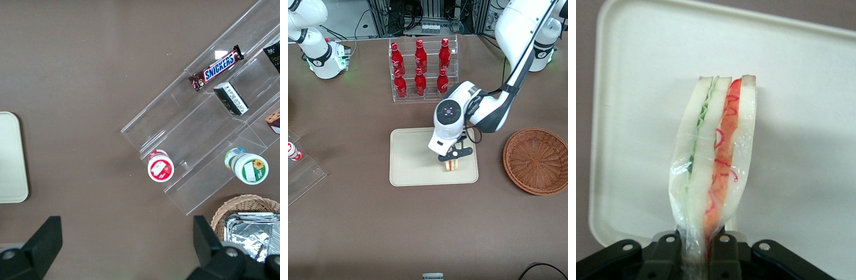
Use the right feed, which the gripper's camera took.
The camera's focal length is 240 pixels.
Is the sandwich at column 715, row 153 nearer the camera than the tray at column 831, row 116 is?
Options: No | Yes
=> Yes
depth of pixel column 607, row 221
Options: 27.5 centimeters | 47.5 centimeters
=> 27.5 centimeters
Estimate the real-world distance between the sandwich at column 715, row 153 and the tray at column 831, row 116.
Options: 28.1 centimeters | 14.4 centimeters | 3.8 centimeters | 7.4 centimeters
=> 14.4 centimeters
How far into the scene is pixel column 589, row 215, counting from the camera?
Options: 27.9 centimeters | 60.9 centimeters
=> 27.9 centimeters
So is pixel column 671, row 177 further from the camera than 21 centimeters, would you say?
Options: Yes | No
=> No
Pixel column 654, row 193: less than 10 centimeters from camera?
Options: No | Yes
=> No
